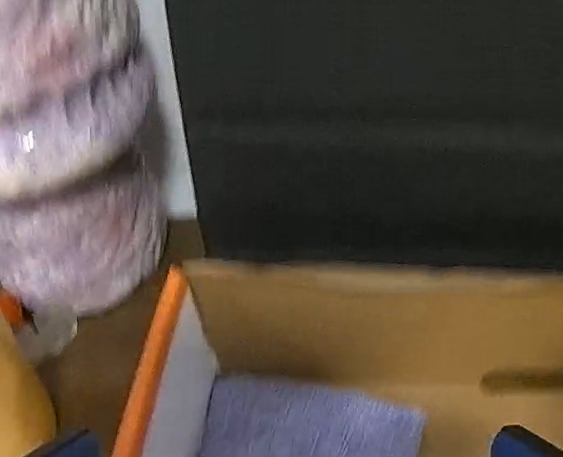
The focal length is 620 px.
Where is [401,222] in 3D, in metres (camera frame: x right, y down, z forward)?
(0.048, -0.003, 0.247)

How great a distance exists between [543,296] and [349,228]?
85 mm

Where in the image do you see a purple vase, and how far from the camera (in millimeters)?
[13, 80], 229 millimeters

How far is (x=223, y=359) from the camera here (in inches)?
11.03

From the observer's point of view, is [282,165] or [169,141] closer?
[282,165]

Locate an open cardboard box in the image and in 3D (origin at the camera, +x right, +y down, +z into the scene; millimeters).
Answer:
(534, 338), at (111, 47, 251)

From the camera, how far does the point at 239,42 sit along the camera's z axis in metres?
0.207

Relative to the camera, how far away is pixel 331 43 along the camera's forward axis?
20.4 centimetres

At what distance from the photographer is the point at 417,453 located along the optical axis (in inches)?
9.84

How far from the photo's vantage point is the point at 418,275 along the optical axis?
240 mm

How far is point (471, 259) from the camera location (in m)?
0.254

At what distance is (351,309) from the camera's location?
0.820 feet

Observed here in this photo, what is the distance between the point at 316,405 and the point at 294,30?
153 millimetres

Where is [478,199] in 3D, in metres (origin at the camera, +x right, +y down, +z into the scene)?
(0.078, -0.012, 0.236)

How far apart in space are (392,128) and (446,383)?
127 millimetres

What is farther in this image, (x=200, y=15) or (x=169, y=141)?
(x=169, y=141)

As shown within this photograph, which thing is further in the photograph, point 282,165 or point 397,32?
point 282,165

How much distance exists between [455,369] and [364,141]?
0.116 metres

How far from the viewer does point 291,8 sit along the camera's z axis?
0.198 m
